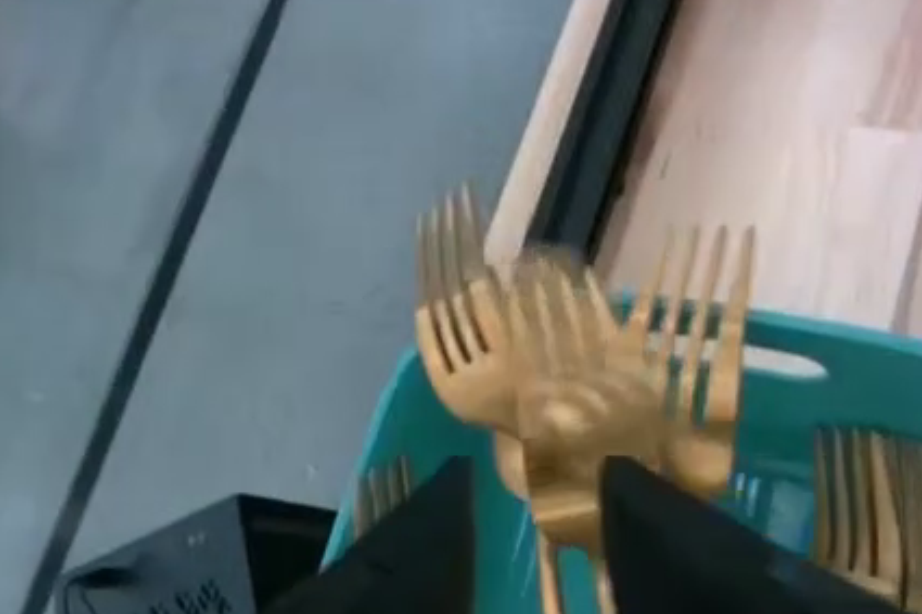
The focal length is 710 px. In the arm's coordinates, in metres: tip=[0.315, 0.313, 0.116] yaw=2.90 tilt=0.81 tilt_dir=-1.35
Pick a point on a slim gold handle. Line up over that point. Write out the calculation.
Slim gold handle: pixel (549, 595)
Going straight down, the gripper lands at: (677, 554)
Gap right in the image ≈ -0.017 m
Gap up in the image ≈ -0.014 m
Image right, in the arm's axes = (cos(yaw), sin(yaw)) = (cos(2.90), sin(2.90)) = (-0.971, 0.239)
Image up, in the arm's axes = (-sin(yaw), cos(yaw)) = (-0.239, -0.971)
Move = gap right × image right + gap up × image up = -0.017 × (-0.971, 0.239) + (-0.014) × (-0.239, -0.971) = (0.020, 0.010) m
Goal = tip + move = (0.315, 0.313) + (0.020, 0.010) = (0.335, 0.323) m
Length of the move = √(0.020² + 0.010²) = 0.022 m
Lined up before the move (within 0.02 m)? 0.022 ≥ 0.02, so no
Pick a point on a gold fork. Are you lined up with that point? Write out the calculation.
Gold fork: pixel (458, 317)
Going straight down, the gripper lands at: (677, 554)
Gap right in the image ≈ -0.025 m
Gap up in the image ≈ 0.044 m
Image right, in the arm's axes = (cos(yaw), sin(yaw)) = (cos(2.90), sin(2.90)) = (-0.971, 0.239)
Image up, in the arm's axes = (-sin(yaw), cos(yaw)) = (-0.239, -0.971)
Move = gap right × image right + gap up × image up = -0.025 × (-0.971, 0.239) + 0.044 × (-0.239, -0.971) = (0.014, -0.049) m
Goal = tip + move = (0.315, 0.313) + (0.014, -0.049) = (0.329, 0.264) m
Length of the move = √(0.014² + (-0.049)²) = 0.051 m
Lined up (within 0.02 m)? 0.051 ≥ 0.02, so no
